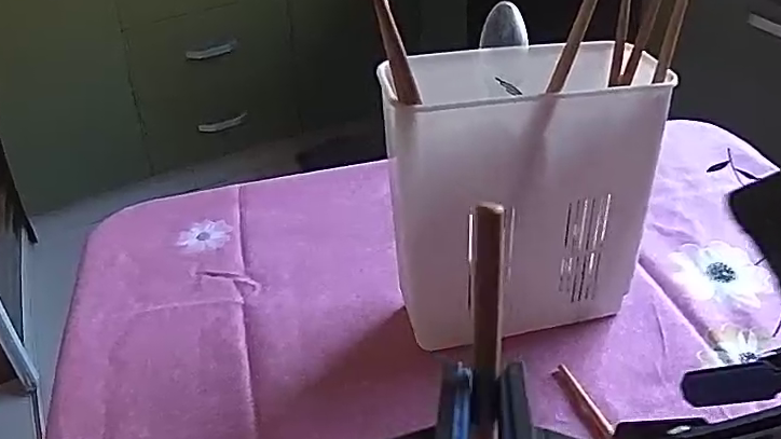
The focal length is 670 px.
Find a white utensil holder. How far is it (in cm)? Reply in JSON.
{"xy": [567, 165], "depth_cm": 32.5}
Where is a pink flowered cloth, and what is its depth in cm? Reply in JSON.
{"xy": [237, 355], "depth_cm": 37.2}
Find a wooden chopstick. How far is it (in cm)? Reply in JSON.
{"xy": [561, 72], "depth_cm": 29.6}
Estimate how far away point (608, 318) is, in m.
0.407
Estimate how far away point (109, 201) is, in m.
1.705
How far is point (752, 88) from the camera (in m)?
1.040
